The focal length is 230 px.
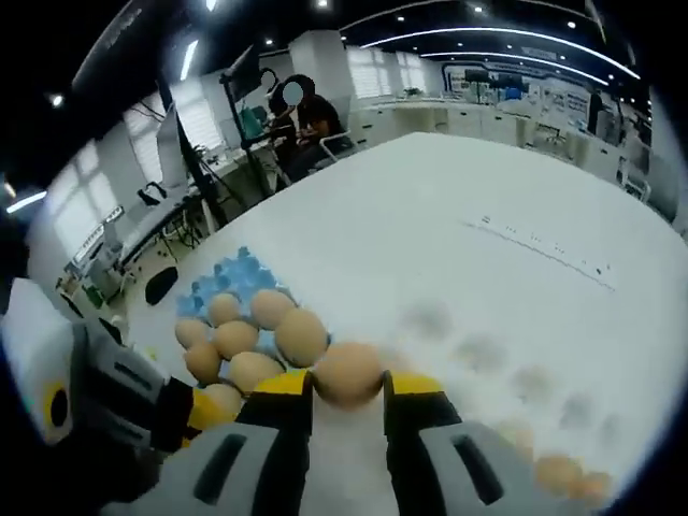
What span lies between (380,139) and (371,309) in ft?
10.890

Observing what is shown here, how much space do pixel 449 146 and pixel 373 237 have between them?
1.780ft

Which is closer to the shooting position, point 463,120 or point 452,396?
point 452,396

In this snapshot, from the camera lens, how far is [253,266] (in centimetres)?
28.8

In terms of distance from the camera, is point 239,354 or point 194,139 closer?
point 239,354

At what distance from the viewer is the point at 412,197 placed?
0.392m

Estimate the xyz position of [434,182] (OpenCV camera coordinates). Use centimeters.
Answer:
(18.1, -17.4, 42.6)

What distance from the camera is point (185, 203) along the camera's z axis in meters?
0.426

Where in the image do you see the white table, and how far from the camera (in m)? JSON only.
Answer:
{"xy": [452, 247], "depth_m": 0.272}

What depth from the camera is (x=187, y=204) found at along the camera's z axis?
17.18 inches

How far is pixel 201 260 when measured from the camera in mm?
406

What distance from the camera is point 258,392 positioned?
7.4 centimetres

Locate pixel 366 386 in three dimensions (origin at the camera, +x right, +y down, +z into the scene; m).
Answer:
(0.009, 0.060, 0.102)

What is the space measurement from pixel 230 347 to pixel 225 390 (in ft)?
0.133

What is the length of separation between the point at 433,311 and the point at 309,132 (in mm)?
1934

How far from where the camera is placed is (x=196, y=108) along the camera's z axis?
8.323 ft

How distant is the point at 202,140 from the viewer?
2.882 m

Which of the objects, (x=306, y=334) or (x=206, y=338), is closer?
(x=306, y=334)
